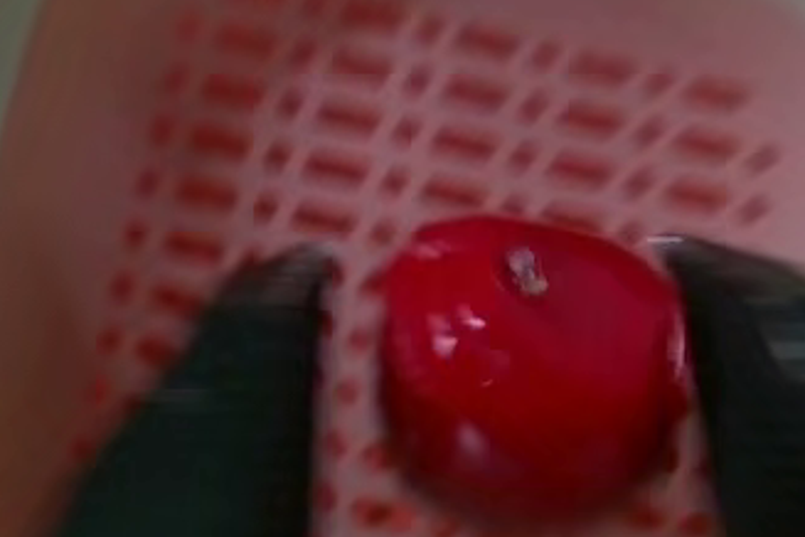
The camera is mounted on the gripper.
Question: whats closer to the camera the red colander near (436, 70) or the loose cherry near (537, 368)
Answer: The loose cherry is closer.

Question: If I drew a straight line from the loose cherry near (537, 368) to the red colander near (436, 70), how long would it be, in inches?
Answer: My estimate is 2.5 inches.

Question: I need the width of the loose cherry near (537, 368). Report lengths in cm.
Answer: Just about 2.8 centimetres.

